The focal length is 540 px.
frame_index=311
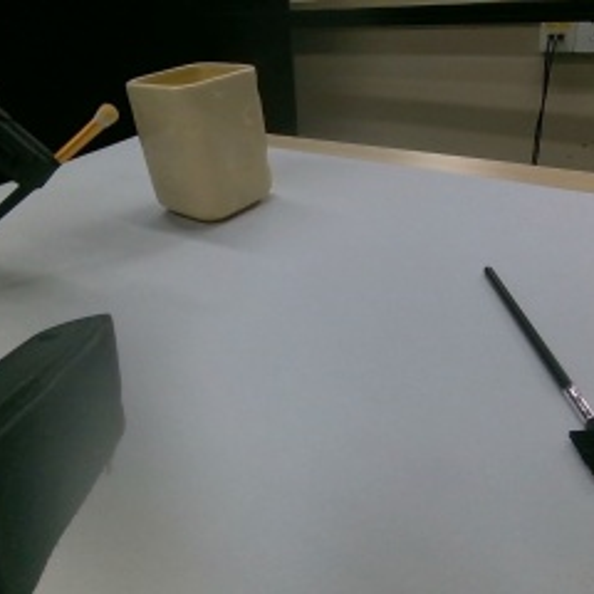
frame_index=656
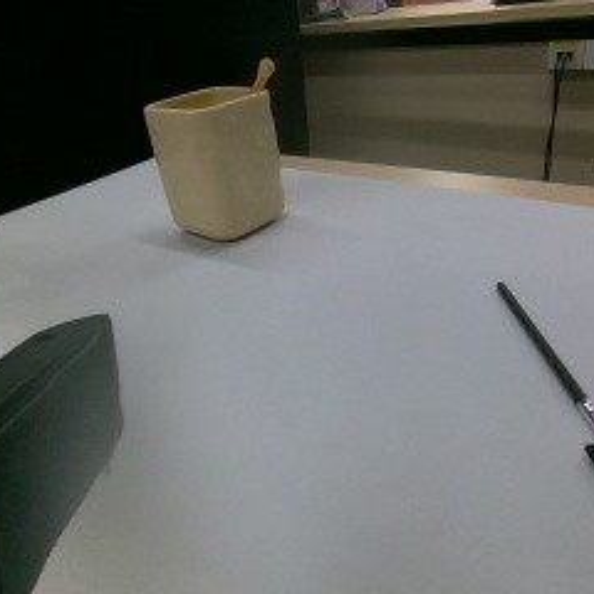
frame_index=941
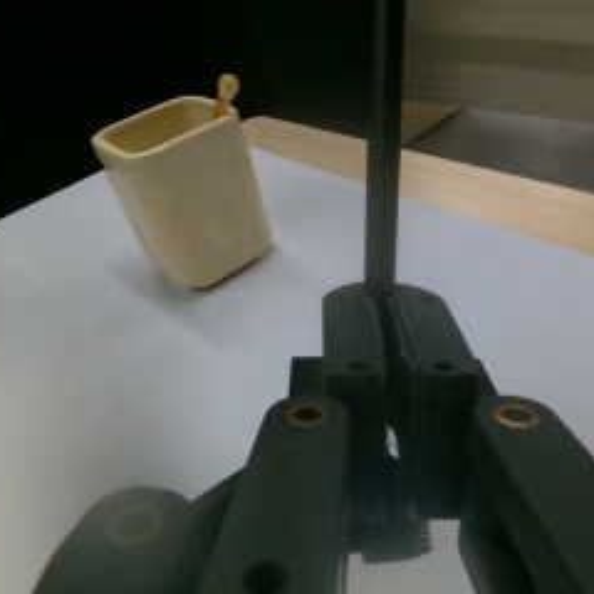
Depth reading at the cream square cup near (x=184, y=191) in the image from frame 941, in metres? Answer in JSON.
{"answer_m": 0.339}
